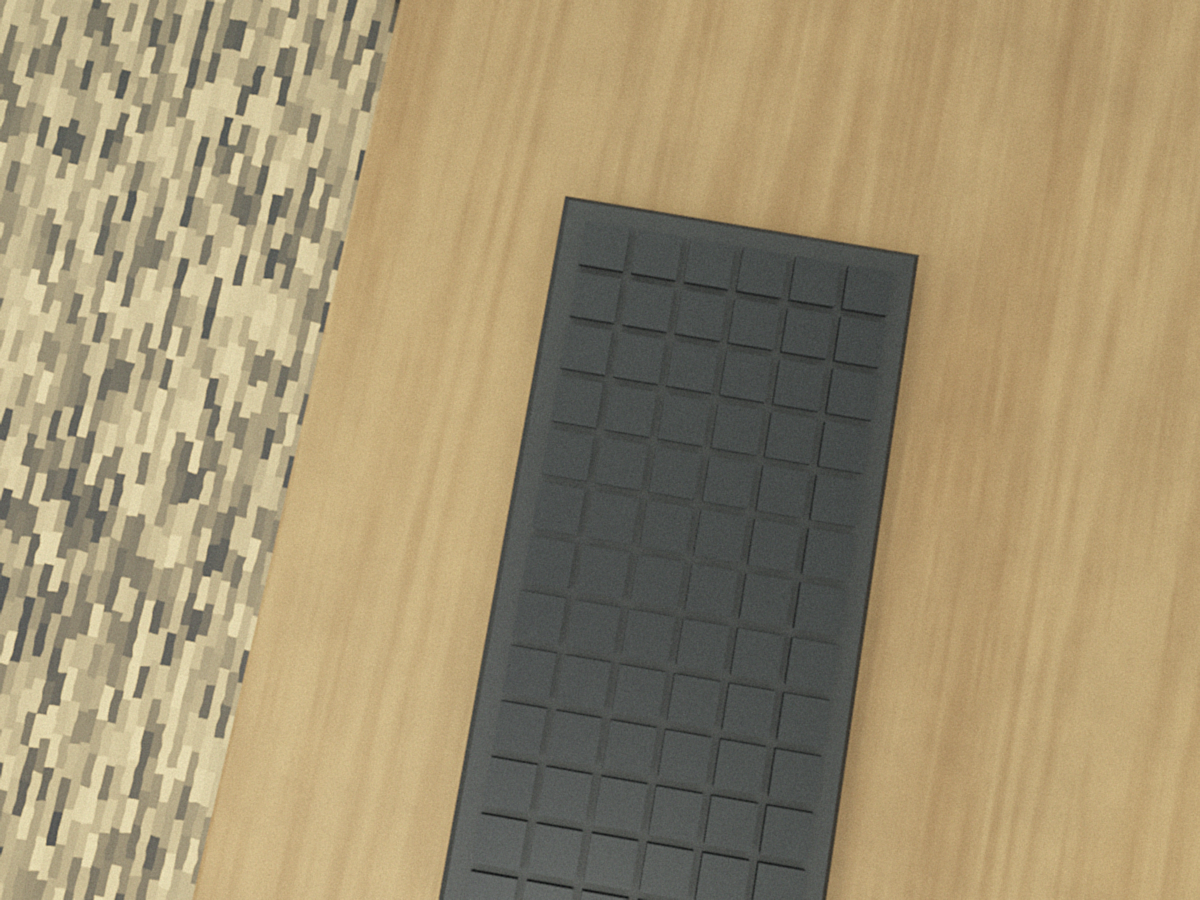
* **camera depth of the spot at pixel (834, 400):** 0.359 metres
* **Distance (the keyboard at pixel (683, 566), the spot at pixel (826, 71)):** 0.196 metres
* **depth to the spot at pixel (868, 390):** 0.359 metres
